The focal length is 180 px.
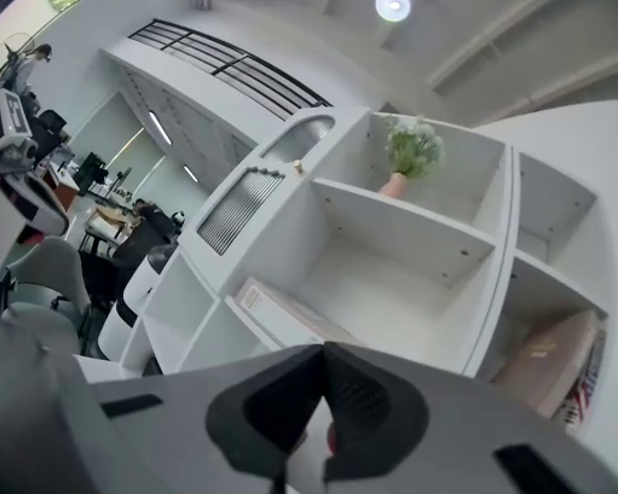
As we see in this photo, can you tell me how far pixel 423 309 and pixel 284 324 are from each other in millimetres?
349

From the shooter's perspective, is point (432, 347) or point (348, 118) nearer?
point (432, 347)

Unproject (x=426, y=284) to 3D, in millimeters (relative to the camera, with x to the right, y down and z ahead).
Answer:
(306, 98, 417)

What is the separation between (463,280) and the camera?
0.299m

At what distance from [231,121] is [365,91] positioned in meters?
2.431

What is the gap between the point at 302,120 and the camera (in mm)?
560

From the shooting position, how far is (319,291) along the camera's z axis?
521 mm

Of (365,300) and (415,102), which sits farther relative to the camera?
(415,102)

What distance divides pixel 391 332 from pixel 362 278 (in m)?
0.165

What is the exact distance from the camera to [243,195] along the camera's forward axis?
46.4 cm

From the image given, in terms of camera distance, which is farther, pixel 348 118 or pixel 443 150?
pixel 348 118

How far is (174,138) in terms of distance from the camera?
11.317 feet

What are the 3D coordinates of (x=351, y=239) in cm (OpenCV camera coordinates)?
(12.7, -2.2, 53.6)

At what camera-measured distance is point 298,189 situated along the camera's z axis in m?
0.391

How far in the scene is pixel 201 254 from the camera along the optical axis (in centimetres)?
41.2

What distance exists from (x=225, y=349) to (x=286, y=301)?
0.711 ft

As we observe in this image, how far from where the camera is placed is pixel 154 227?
147.3cm
